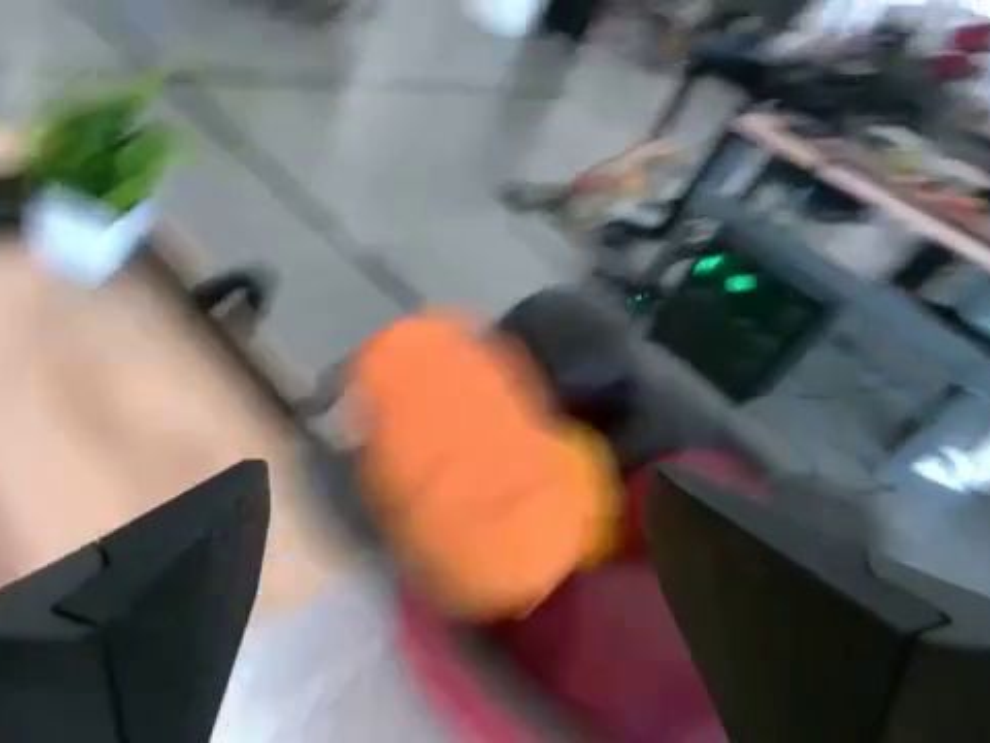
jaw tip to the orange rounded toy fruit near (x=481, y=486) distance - 9.8 centimetres
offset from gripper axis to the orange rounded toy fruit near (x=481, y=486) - 1.4 centimetres to the right / 4.7 centimetres down
